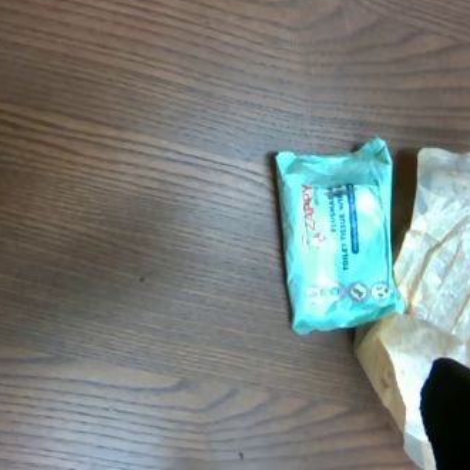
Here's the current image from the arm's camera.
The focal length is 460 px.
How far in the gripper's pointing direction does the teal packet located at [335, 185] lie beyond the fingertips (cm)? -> Approximately 21.3 centimetres.
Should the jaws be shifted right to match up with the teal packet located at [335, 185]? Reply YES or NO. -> YES.
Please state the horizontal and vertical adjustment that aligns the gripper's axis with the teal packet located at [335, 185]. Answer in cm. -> Right by 8.9 centimetres / down by 4.5 centimetres.
